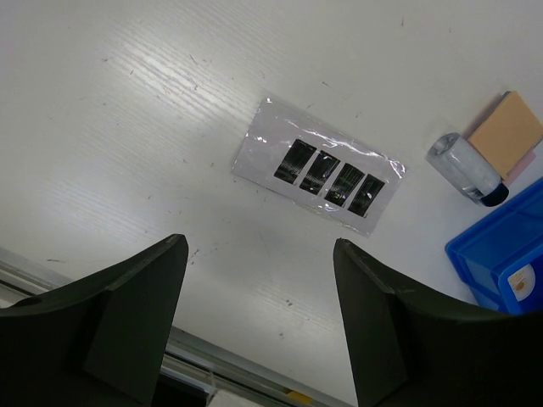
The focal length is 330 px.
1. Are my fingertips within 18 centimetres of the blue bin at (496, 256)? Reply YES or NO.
NO.
